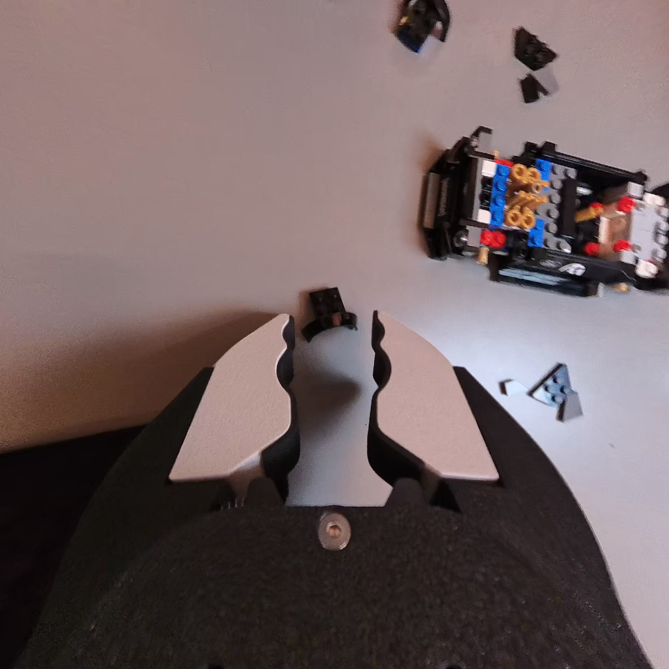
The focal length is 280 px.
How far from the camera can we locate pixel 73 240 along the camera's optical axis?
13.6 cm

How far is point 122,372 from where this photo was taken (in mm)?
139

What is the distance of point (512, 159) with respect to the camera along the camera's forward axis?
167mm

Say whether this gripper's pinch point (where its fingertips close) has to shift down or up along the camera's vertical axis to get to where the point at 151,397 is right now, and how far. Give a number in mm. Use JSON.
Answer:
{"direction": "down", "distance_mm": 40}

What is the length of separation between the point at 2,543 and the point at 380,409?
0.163 m

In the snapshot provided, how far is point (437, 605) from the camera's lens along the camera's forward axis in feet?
0.136

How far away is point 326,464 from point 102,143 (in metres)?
0.200

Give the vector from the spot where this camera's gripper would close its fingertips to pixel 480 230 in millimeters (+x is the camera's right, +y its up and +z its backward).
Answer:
(76, 46, -1)

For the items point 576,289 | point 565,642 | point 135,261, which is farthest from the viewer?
point 576,289

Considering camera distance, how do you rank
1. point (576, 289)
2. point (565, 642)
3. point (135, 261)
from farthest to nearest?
point (576, 289) > point (135, 261) > point (565, 642)

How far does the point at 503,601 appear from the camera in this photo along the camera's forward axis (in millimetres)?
42

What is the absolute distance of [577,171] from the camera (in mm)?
157

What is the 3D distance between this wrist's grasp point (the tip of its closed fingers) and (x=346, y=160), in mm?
91

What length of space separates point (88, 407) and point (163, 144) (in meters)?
0.137

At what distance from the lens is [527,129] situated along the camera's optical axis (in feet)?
0.580

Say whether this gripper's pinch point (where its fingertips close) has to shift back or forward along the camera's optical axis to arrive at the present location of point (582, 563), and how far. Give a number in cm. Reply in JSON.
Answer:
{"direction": "back", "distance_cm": 9.6}

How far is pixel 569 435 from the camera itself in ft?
0.588

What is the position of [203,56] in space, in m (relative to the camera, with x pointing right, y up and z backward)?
(-0.068, 0.145, -0.146)

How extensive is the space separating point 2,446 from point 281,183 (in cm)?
18.5

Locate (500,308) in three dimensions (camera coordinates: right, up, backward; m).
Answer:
(0.102, 0.016, -0.173)

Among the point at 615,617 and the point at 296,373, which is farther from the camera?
the point at 296,373

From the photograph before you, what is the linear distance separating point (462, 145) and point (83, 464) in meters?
0.240

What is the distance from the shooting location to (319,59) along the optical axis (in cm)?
15.6

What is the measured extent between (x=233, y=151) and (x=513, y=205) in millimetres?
149

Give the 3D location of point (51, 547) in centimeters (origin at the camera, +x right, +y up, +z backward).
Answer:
(-11.7, -8.8, -11.6)

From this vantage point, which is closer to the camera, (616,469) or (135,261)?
(135,261)

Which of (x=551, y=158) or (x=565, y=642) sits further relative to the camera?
(x=551, y=158)
